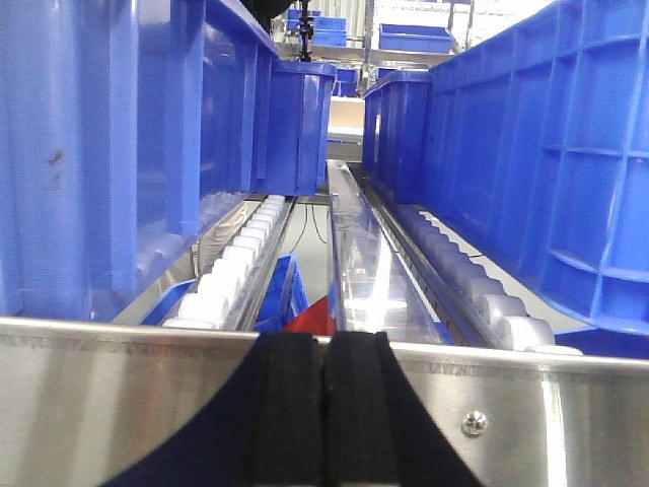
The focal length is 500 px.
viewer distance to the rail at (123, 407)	186mm
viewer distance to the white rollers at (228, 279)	338mm
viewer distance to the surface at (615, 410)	187mm
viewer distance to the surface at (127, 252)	240mm
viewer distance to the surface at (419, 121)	623mm
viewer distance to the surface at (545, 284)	282mm
